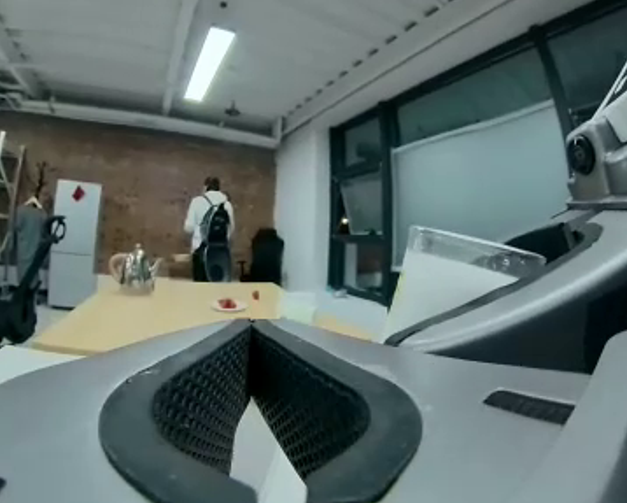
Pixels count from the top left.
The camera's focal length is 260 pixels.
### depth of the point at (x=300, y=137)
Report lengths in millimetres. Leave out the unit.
3503

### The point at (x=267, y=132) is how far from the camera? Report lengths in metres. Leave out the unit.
3.981

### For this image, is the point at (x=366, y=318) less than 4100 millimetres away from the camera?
Yes

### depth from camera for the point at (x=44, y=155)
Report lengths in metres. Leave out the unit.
2.117

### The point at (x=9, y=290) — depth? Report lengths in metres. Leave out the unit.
1.975

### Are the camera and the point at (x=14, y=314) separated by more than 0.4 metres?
Yes

